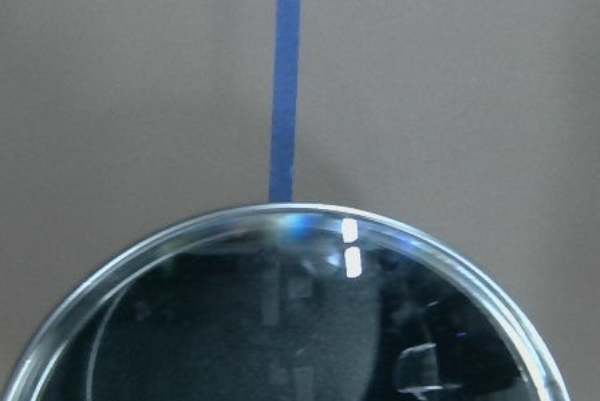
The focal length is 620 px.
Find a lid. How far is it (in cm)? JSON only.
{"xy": [259, 346], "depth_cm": 24.1}
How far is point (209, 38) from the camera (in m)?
0.257
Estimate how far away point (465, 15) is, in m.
0.263
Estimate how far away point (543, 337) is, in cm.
27.8
